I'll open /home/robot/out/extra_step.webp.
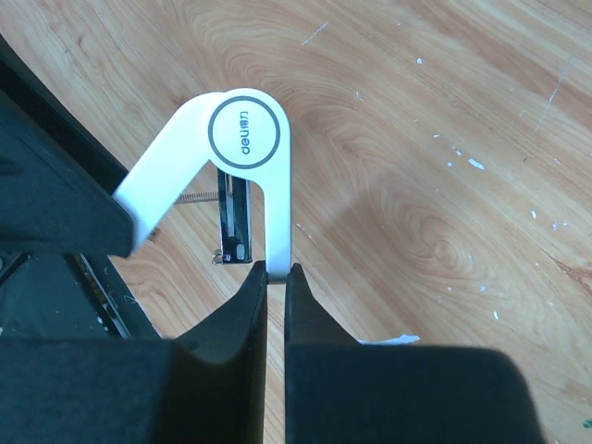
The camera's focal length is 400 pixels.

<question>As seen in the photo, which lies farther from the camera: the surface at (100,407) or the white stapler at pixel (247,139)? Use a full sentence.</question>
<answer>When the surface at (100,407) and the white stapler at pixel (247,139) are compared by camera distance, the farther is the white stapler at pixel (247,139).</answer>
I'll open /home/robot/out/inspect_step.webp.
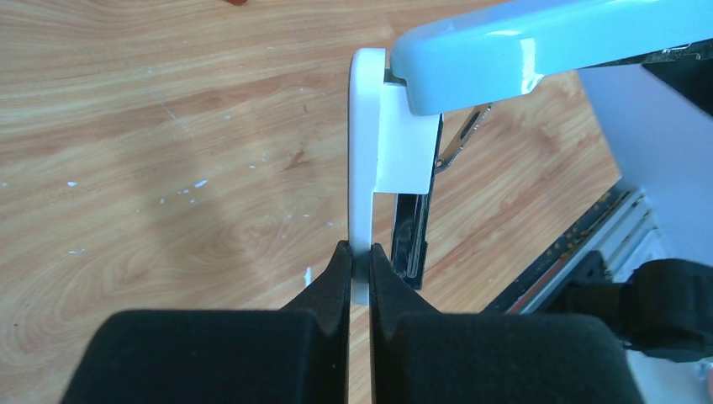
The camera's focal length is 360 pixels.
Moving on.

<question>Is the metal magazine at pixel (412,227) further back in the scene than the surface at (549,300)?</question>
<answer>No</answer>
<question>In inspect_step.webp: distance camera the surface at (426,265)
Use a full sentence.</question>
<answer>Seen from the camera, the surface at (426,265) lies at a depth of 13.2 inches.</answer>
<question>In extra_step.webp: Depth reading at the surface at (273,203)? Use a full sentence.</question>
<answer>The camera sees the surface at (273,203) at a depth of 4.9 inches.</answer>
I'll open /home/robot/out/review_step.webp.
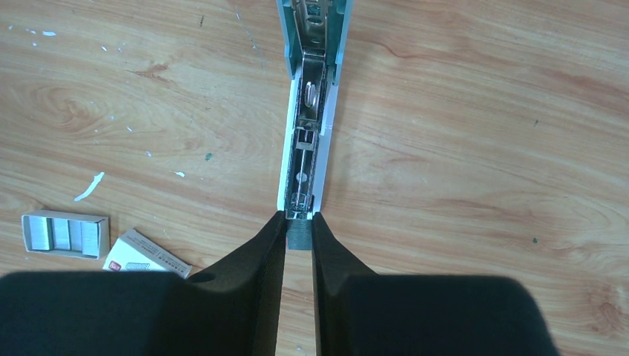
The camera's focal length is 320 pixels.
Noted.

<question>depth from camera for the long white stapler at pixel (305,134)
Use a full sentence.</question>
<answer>Measured from the camera, the long white stapler at pixel (305,134) is 7.2 inches away.</answer>
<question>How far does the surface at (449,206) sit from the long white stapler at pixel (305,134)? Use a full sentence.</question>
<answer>Going straight from the long white stapler at pixel (305,134) to the surface at (449,206) covers 4.5 inches.</answer>
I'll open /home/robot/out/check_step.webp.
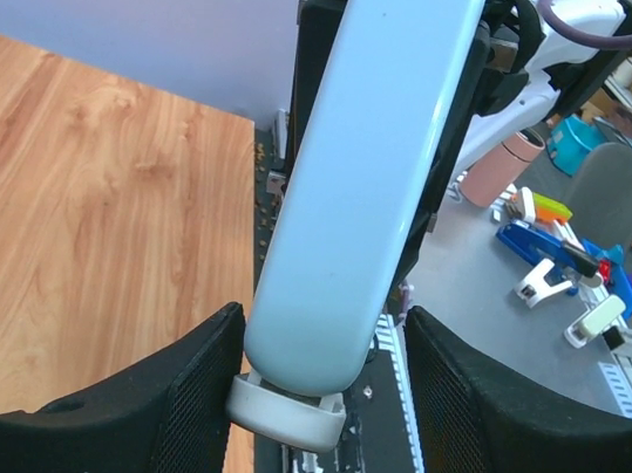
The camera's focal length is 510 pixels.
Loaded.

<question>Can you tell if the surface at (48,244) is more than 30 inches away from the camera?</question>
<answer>No</answer>
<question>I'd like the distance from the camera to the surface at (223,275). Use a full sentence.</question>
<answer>The distance between the lens and the surface at (223,275) is 19.6 inches.</answer>
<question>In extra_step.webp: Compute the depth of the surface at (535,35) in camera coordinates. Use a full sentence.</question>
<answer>The surface at (535,35) appears at a camera distance of 8.4 inches.</answer>
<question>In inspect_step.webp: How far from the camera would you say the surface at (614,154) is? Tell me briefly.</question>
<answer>The surface at (614,154) sits 24.1 inches from the camera.</answer>
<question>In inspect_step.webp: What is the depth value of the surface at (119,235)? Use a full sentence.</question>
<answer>Along the camera's viewing axis, the surface at (119,235) is 8.6 inches out.</answer>
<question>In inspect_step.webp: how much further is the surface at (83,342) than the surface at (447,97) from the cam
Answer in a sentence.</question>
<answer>The depth of the surface at (83,342) minus the depth of the surface at (447,97) comes out to 3.9 inches.</answer>
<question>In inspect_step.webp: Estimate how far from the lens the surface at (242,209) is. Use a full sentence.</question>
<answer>The estimated depth of the surface at (242,209) from the camera is 10.2 inches.</answer>
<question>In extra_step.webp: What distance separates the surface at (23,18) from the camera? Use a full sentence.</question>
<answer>From where the picture was taken, the surface at (23,18) is about 14.2 inches away.</answer>
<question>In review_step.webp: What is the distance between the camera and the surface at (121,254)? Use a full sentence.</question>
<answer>In camera coordinates, the surface at (121,254) has a depth of 8.9 inches.</answer>
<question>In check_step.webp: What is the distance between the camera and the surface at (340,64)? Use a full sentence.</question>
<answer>From where the picture was taken, the surface at (340,64) is about 4.2 inches away.</answer>
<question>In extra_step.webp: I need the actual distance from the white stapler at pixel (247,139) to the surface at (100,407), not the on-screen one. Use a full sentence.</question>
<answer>The white stapler at pixel (247,139) and the surface at (100,407) are 3.7 inches apart.</answer>
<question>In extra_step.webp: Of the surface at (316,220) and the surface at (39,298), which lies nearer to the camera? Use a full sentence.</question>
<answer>Measured from the camera, the closer of the surface at (316,220) and the surface at (39,298) is the surface at (316,220).</answer>
